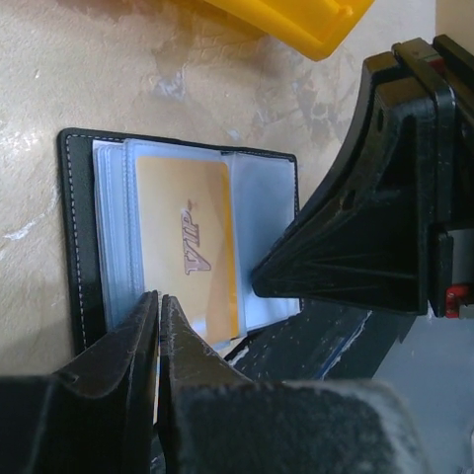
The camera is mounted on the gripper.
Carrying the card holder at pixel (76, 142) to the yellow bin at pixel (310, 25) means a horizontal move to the right in the frame.
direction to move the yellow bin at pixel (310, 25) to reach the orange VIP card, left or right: left
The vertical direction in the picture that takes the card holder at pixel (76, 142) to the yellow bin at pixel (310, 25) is up.
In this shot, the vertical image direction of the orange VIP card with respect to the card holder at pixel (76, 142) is down.
